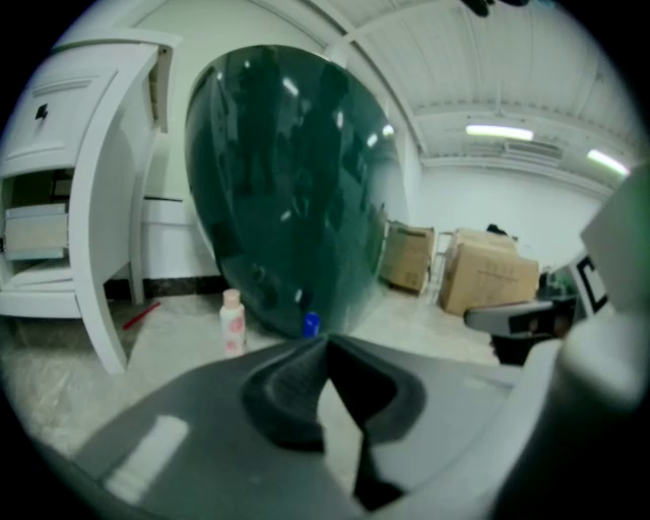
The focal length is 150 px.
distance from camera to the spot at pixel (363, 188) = 0.271 m
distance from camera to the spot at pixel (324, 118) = 0.182 m
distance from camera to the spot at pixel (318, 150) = 0.203 m
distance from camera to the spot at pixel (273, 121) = 0.173 m
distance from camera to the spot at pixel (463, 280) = 0.727 m
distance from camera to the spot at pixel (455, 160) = 2.357 m
